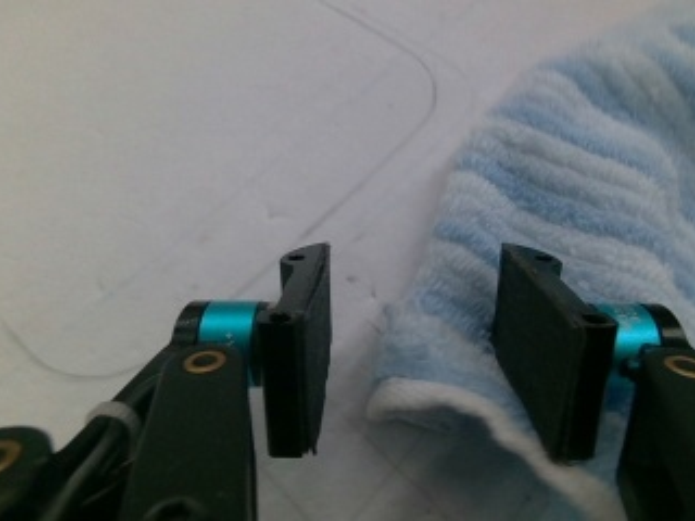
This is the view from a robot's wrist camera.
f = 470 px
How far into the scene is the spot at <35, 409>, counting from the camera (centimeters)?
11.3 cm
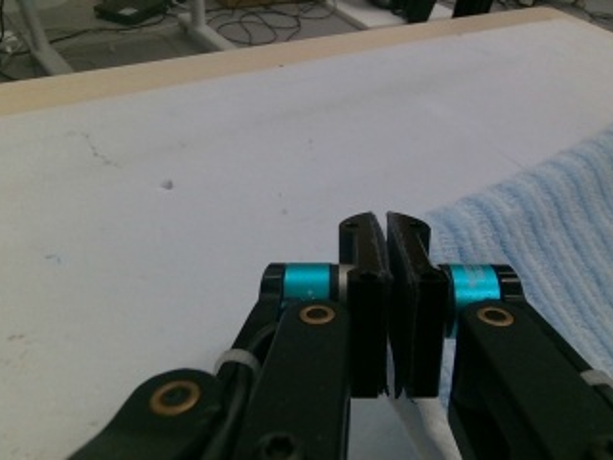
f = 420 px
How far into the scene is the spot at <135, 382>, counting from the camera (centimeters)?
14.1 cm
